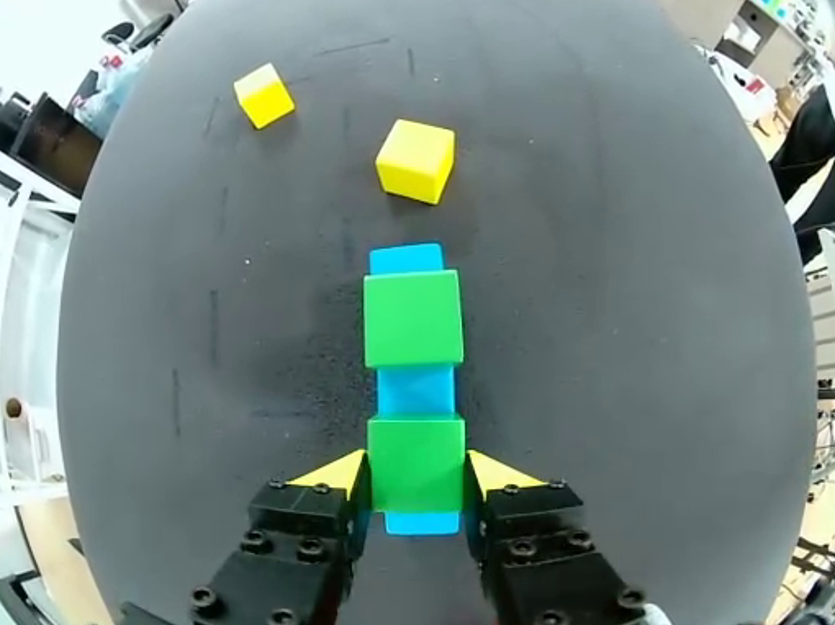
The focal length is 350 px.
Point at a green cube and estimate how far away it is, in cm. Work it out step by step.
Location: (411, 310)
Edges: (363, 321), (460, 316)
Span in pixels = √((460 - 363)² + (321 - 316)²) = 97 px
True span ≈ 3.0 cm
Depth = focal length × true span / span in pixels = 350 × 3.0 / 97 = 10.8 cm
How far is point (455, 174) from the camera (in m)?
0.18
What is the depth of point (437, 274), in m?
0.11
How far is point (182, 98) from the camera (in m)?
0.22
